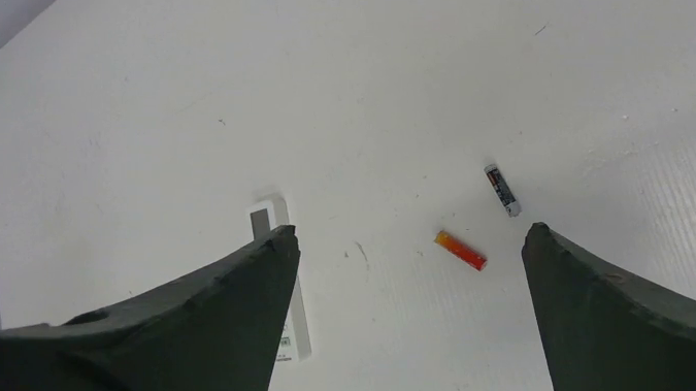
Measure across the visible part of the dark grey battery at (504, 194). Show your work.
True span ≈ 4.5 cm
Edges: (488, 165), (517, 216)
Span in pixels = sqrt((517 - 488)^2 + (216 - 165)^2) = 59 px
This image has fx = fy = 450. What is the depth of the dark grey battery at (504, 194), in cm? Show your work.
Distance = focal length * true span / span in pixels = 450 * 4.5 / 59 = 34.3 cm
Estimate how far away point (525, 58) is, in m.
0.341
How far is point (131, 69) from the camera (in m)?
0.546
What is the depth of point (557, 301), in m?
0.119
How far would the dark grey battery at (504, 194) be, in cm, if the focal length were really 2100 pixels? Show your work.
Distance = focal length * true span / span in pixels = 2100 * 4.5 / 59 = 160.2 cm
